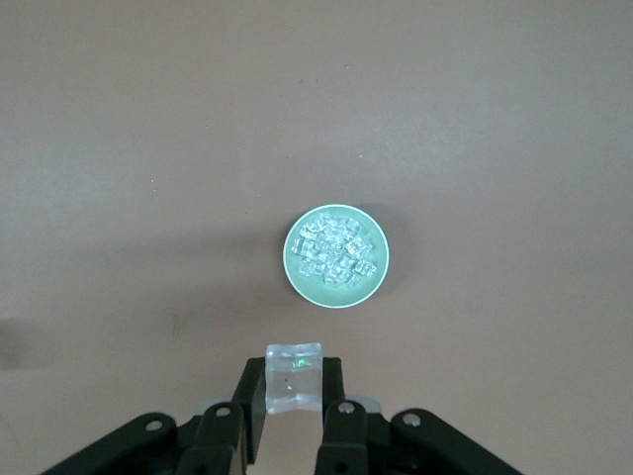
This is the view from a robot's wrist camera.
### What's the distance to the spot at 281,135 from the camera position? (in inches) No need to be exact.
The depth is 21 inches.

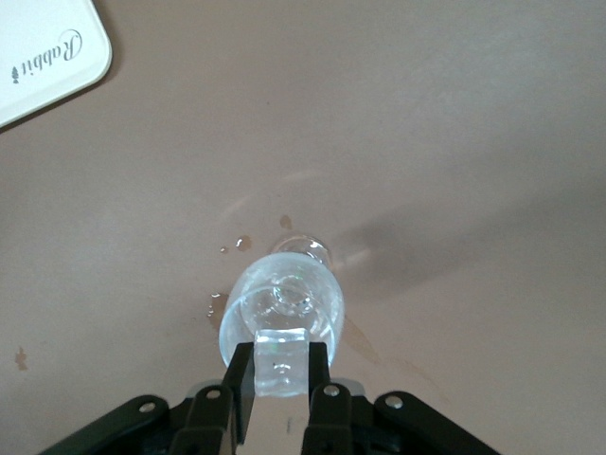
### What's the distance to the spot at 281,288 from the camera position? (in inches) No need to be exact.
The depth is 9 inches.

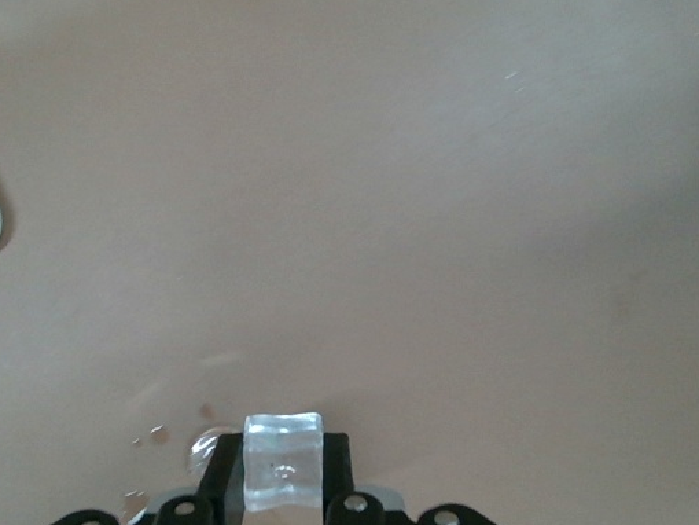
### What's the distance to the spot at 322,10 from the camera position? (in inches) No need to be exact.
The depth is 18 inches.

